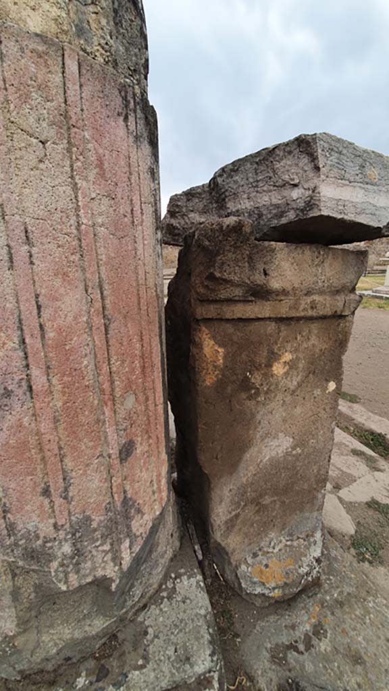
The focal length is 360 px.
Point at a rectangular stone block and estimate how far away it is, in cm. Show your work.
Position in the image: (257, 398)
Endpoints: (246, 221), (260, 602)
Size in the image = sqrt((260 - 246)**2 + (602 - 221)**2) = 381 px
Real size ~ 108.0 cm
Distance from the camera = focal length * real size / size in the image = 360 * 108.0 / 381 = 102.0 cm
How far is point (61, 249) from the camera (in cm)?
63.6
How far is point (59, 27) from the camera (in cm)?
60.3
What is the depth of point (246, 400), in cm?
98.2
